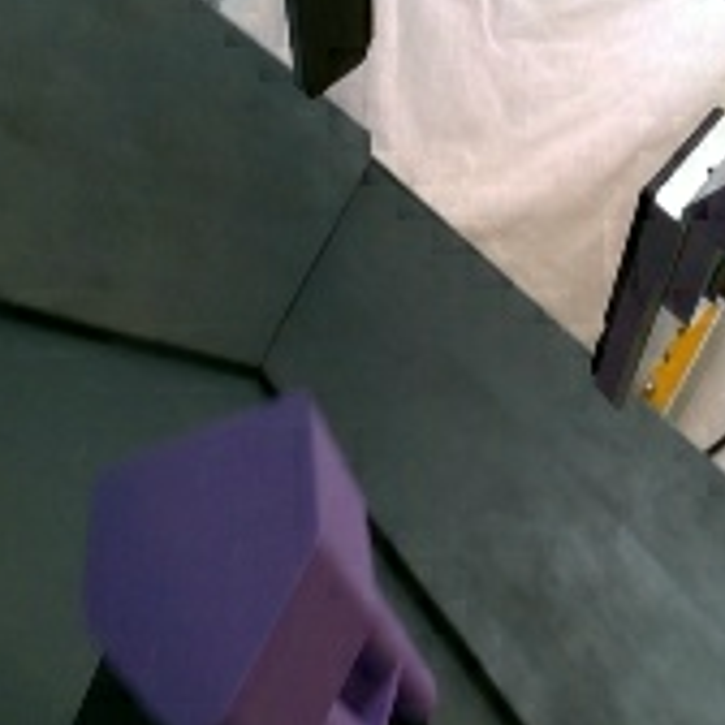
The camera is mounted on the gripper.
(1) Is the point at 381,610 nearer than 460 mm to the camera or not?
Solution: yes
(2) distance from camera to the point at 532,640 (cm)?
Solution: 39.0 cm
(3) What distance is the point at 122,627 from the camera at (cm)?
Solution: 14.1 cm
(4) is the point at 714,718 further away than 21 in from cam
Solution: no
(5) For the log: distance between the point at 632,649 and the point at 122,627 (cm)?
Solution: 32.7 cm
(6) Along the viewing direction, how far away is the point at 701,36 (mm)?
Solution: 567 mm
